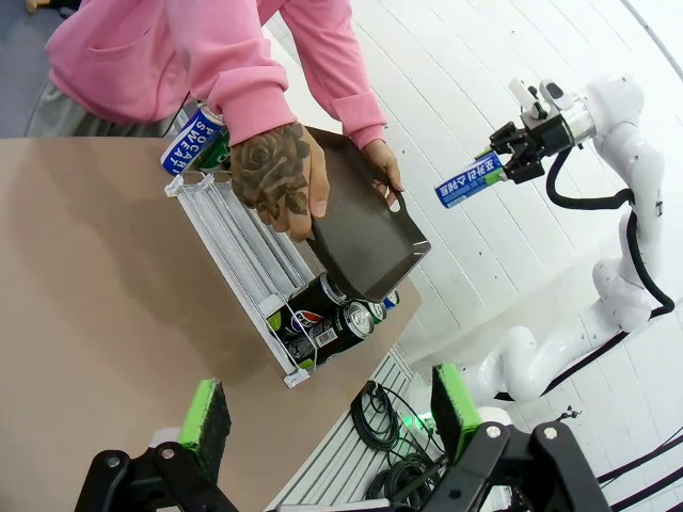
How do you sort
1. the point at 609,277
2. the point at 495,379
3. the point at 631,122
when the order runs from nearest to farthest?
the point at 631,122 < the point at 609,277 < the point at 495,379

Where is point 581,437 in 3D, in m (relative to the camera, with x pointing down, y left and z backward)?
(1.091, -1.475, -1.880)

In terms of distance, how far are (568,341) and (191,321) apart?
0.818 metres

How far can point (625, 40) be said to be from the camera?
4.715 ft

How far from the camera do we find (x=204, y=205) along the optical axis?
0.632 m

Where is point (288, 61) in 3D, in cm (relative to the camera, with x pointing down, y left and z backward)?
(-94.4, 24.9, -165.8)

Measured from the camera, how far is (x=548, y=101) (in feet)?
1.805

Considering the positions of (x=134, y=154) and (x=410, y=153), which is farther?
(x=410, y=153)

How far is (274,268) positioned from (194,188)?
202mm

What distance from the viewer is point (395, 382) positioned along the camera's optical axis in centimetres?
107.5

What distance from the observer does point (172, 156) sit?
0.599m

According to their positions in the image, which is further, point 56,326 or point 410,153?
point 410,153

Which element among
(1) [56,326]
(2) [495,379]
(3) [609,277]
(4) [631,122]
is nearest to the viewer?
(1) [56,326]

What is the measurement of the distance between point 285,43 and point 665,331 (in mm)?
2858

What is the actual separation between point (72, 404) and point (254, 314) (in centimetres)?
31.8

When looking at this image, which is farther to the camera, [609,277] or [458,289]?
[458,289]

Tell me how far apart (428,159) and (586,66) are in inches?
41.74

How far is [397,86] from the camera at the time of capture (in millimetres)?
2021

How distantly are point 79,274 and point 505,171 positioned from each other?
0.649 meters

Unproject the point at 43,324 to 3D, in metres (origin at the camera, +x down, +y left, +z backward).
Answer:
(0.069, 0.318, -0.322)

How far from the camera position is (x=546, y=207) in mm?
1804

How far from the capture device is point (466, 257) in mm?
2031

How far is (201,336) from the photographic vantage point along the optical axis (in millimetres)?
492
